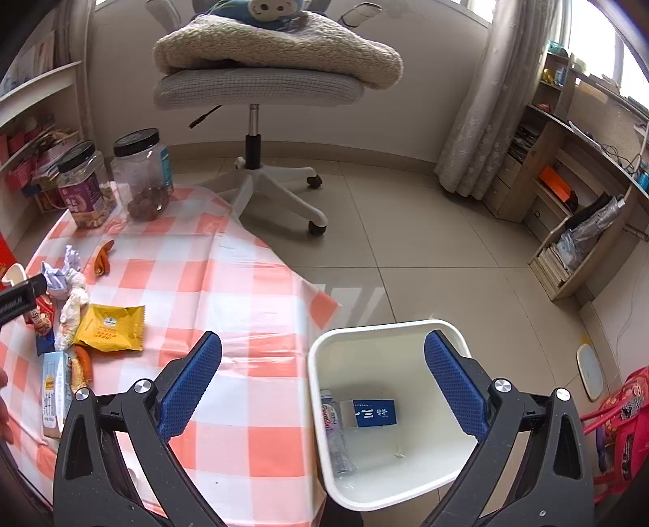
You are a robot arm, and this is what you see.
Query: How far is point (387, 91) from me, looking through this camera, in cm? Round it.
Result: 100 cm
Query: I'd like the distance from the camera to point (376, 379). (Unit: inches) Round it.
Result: 15 in
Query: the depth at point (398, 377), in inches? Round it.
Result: 16 in
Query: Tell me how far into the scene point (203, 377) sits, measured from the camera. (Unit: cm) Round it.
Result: 9 cm
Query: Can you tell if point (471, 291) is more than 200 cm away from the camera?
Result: no
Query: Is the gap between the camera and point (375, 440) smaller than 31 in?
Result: yes
